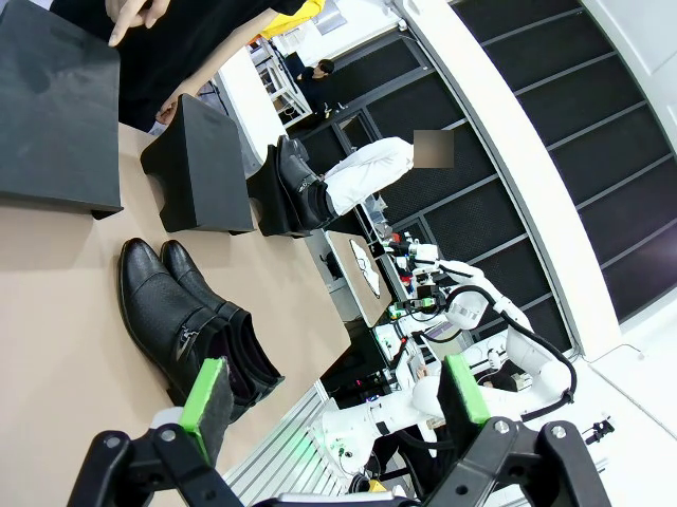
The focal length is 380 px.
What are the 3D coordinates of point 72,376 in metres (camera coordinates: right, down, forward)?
(-0.276, 0.122, 0.318)

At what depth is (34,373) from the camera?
274 mm

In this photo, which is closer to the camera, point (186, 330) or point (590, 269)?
point (186, 330)

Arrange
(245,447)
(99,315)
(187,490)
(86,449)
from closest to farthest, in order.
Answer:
(187,490)
(86,449)
(99,315)
(245,447)

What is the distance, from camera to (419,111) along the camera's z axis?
409.9 cm

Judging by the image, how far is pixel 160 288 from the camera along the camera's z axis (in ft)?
1.482

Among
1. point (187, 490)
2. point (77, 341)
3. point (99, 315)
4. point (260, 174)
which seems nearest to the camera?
point (187, 490)

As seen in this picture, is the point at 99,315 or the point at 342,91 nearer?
the point at 99,315

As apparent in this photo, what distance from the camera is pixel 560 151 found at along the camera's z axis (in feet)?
11.696

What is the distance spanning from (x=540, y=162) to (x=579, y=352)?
2129 mm

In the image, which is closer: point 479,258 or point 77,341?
point 77,341

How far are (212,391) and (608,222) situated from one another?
4.471 meters

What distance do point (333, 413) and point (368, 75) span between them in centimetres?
411.5

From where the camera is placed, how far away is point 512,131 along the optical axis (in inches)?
144.56

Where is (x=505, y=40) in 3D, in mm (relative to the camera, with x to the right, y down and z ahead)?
(1937, -2539, 3652)

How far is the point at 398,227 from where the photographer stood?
14.028ft

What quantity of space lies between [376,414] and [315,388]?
0.743 feet

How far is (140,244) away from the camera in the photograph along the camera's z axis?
0.466 m

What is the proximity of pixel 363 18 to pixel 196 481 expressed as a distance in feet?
16.193

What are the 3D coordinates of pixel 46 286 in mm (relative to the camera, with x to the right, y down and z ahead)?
(-316, 30, 330)

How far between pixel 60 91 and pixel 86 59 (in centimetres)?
7.3

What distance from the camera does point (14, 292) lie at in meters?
0.287

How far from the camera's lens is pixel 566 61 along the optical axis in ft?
11.359
